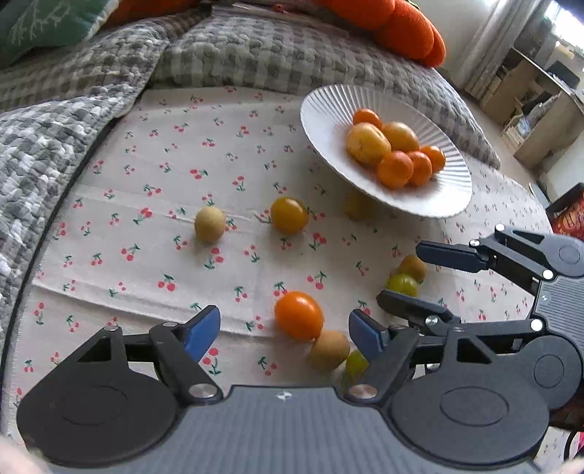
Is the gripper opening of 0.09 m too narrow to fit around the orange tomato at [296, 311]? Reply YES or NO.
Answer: NO
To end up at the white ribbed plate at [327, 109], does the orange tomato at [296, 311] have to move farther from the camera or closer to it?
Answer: farther
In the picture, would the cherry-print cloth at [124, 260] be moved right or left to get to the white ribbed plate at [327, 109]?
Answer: right
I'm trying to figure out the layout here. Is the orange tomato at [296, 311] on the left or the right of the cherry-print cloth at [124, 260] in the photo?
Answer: right
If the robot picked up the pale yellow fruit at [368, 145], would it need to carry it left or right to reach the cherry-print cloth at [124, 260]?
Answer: left
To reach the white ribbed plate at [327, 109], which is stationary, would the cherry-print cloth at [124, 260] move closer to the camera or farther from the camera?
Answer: farther
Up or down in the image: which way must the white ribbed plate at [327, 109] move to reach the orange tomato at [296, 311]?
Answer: down
